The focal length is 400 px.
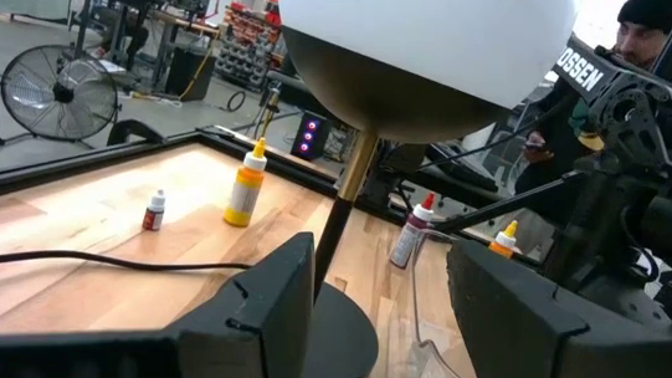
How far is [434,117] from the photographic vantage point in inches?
10.32

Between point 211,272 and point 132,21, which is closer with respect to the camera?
point 211,272

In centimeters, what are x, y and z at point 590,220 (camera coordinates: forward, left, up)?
(31.9, -20.7, -2.6)

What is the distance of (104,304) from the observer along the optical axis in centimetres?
36.2

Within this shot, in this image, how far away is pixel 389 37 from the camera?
0.771ft

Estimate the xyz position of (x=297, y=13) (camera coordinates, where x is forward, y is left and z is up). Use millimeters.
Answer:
(265, 26, 117)

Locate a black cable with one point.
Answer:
(96, 258)

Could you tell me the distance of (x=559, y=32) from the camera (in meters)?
0.24

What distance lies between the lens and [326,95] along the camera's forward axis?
288 mm

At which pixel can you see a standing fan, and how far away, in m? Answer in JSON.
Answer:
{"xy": [59, 91], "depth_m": 2.098}

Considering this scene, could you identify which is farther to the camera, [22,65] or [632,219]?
[22,65]

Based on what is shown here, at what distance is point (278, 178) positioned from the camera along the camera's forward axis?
2.655 feet

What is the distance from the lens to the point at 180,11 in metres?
3.99

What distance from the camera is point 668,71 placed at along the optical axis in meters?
0.59

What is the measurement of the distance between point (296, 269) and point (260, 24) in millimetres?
4739

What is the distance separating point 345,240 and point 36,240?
0.41 meters

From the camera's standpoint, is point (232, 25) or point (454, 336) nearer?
point (454, 336)

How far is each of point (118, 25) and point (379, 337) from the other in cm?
394.3

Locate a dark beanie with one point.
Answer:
(653, 10)

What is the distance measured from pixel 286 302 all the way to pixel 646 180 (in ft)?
1.07
